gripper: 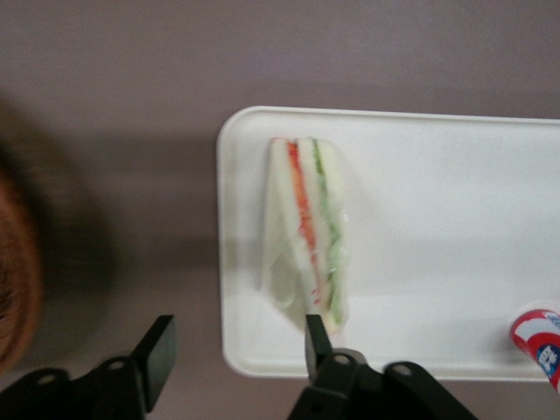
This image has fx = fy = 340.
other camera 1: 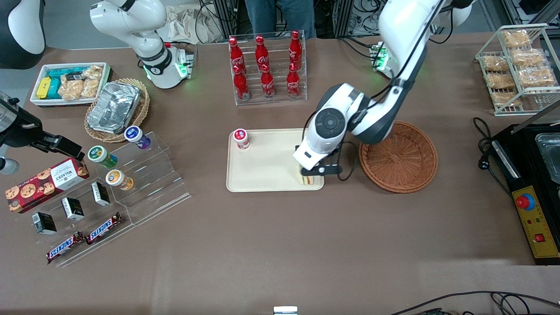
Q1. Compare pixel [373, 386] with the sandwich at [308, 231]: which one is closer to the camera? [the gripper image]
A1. pixel [373, 386]

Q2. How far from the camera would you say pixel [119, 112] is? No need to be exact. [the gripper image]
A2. about 270 mm

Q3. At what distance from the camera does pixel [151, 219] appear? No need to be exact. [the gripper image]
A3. about 302 mm

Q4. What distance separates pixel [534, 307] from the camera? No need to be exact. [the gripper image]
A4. about 335 mm

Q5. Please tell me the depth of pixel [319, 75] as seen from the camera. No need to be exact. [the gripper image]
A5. about 263 mm

